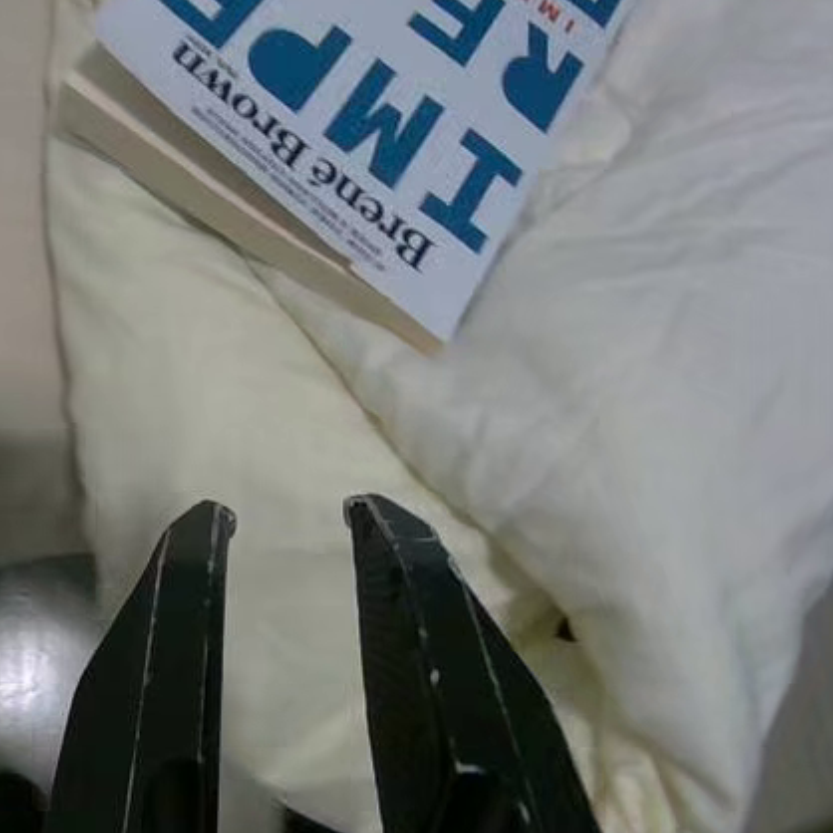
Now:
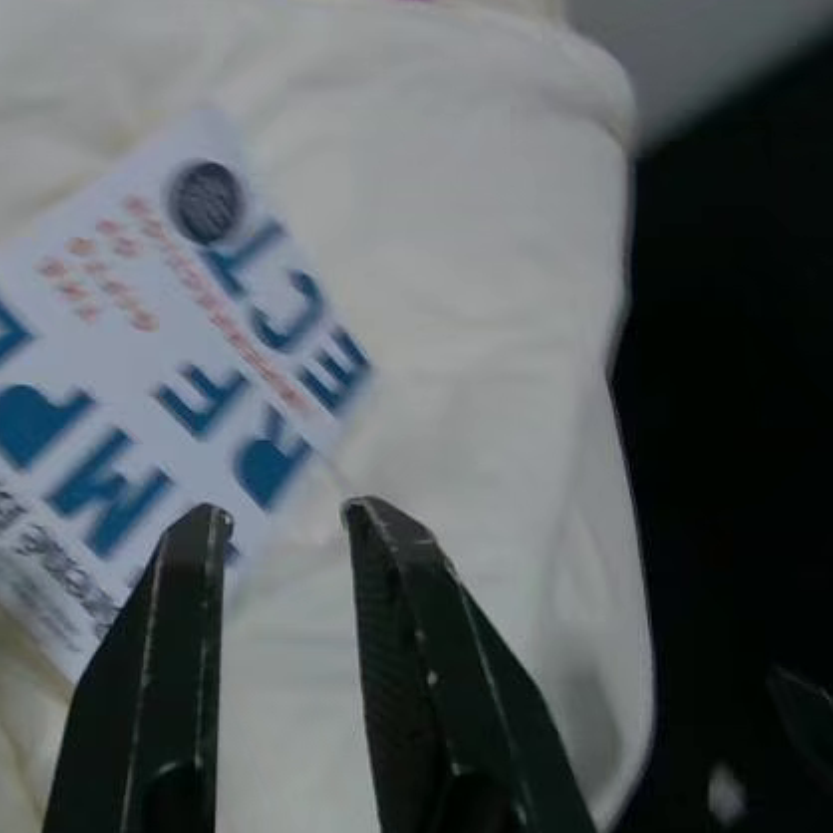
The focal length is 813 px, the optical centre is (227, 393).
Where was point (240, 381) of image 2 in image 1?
[493, 0]
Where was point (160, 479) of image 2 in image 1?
[430, 106]
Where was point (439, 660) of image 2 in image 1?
on the gripper
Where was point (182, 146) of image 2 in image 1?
out of view
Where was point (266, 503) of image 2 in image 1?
[541, 120]
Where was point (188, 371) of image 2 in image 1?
out of view
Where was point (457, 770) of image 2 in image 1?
on the gripper
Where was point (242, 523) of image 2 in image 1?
[520, 136]
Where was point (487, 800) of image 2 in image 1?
on the gripper
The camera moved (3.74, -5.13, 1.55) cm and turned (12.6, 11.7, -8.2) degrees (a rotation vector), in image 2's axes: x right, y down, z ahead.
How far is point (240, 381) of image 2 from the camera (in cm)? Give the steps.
In image 1: (493, 0)
Lens distortion: small
With the camera's turn undone = (493, 0) rotated by (-12.6, -11.7, 8.2) degrees = (341, 240)
Disparity in y = 240 - 381 = -141 px
Pixels from centre = 240 - 393 = -153 px
Depth = (focal length × move down - pixels from centre × move ahead) / disparity = (813 × (-5.13) - (-153) × 1.55) / (-141) = (-4170.69 - (-237.15)) / (-141) = -3933.54 / (-141) = 27.9 cm
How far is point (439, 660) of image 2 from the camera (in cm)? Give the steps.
In image 1: it moves with the camera, so can't triangulate
Depth ≈ 7.6 cm
